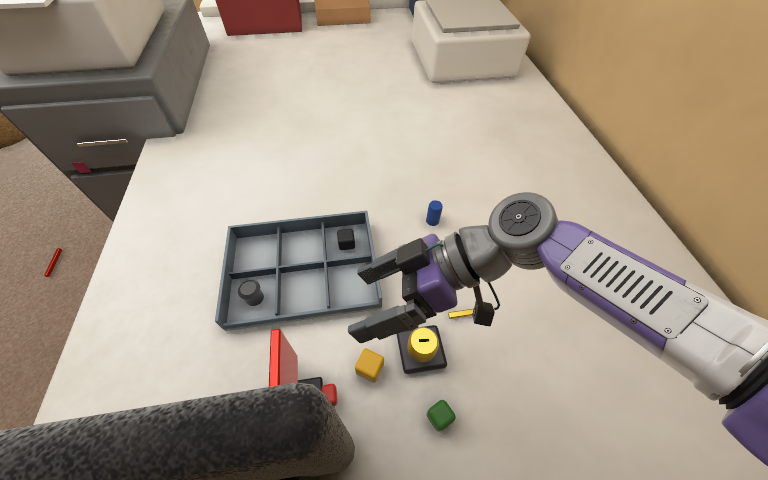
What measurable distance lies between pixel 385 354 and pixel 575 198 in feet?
2.55

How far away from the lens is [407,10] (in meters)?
1.88

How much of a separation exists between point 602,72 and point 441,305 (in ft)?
4.20

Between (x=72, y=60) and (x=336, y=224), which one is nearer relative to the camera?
(x=336, y=224)

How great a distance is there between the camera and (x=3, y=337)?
1.51m

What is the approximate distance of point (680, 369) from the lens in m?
0.26

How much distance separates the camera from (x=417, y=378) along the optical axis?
73.3 centimetres

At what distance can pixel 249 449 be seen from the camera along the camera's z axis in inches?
11.26

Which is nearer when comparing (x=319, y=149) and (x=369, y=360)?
(x=369, y=360)

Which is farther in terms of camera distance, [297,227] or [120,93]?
[120,93]

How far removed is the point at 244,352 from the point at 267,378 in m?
0.09

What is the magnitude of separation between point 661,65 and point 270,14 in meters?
1.61

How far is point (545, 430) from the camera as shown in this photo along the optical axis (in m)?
0.68

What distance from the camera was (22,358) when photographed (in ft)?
4.79

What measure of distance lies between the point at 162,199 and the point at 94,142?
0.39 metres

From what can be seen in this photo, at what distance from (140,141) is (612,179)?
164.0 cm

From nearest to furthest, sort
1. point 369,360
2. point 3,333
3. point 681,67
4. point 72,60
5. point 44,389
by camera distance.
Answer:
point 369,360, point 681,67, point 72,60, point 44,389, point 3,333

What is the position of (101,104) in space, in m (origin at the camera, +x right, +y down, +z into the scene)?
(-0.907, -0.435, 1.072)

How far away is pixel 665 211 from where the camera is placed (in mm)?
1028

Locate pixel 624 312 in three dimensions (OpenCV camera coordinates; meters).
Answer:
(0.197, 0.059, 0.273)

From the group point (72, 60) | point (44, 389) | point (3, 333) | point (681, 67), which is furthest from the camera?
point (3, 333)

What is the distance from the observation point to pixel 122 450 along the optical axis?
0.28 meters

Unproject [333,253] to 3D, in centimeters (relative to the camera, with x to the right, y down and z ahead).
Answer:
(-13.7, 3.7, 90.6)
